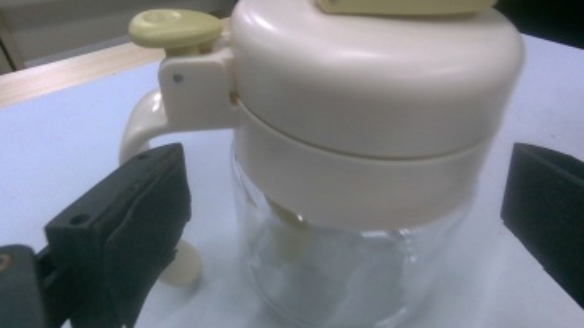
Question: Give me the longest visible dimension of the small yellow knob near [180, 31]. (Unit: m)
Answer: That's around 0.020 meters.

